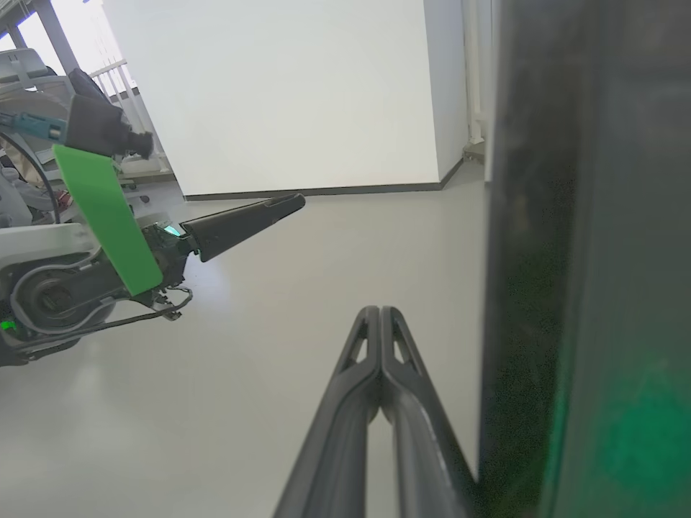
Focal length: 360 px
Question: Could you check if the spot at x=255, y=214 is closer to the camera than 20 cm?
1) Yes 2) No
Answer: 2)

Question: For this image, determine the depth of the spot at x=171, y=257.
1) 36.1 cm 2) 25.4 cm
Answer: 2)

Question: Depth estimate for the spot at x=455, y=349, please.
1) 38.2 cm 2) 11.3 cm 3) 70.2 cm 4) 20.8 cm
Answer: 3)

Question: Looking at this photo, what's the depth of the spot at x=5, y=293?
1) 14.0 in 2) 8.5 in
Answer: 2)

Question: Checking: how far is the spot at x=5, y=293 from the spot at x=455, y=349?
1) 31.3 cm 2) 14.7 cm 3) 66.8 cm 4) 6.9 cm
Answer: 3)

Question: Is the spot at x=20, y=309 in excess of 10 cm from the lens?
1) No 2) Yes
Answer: 2)

